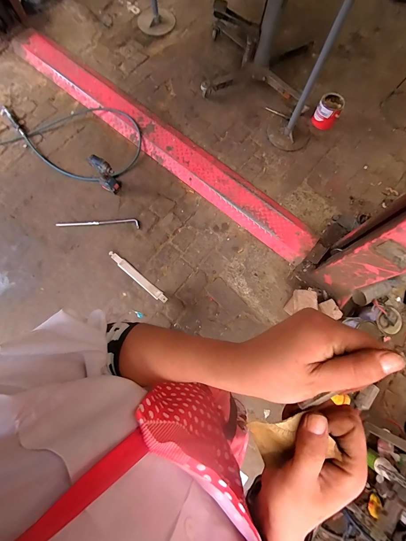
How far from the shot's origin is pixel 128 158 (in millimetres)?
1700

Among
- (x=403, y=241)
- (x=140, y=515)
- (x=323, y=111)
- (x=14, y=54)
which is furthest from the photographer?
(x=14, y=54)

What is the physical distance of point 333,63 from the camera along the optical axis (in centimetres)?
188.3

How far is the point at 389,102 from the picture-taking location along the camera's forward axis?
1800 millimetres

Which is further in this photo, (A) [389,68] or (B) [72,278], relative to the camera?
(A) [389,68]

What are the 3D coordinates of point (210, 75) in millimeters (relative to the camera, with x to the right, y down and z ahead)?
(54, -1367, 1834)

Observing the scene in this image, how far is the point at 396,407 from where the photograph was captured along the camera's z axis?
4.587ft

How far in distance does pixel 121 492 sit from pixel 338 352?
186 millimetres

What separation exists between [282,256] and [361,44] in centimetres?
175.8

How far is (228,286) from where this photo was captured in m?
1.543

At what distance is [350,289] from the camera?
1.286 meters

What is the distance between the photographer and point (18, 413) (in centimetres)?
17.6

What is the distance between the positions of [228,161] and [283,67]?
2.805 feet

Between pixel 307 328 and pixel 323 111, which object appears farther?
pixel 323 111

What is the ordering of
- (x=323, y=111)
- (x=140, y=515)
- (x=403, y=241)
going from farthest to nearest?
(x=323, y=111) → (x=403, y=241) → (x=140, y=515)

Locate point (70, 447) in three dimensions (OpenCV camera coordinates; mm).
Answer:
(-96, 128, 188)

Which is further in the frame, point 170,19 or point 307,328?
point 170,19

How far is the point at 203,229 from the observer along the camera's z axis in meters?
1.627

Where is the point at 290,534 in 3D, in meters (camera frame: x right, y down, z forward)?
(0.073, 0.220, 0.218)

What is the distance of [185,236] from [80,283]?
701 mm

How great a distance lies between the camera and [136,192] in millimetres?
1648

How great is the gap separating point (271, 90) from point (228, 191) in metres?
0.839

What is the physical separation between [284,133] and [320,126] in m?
0.233
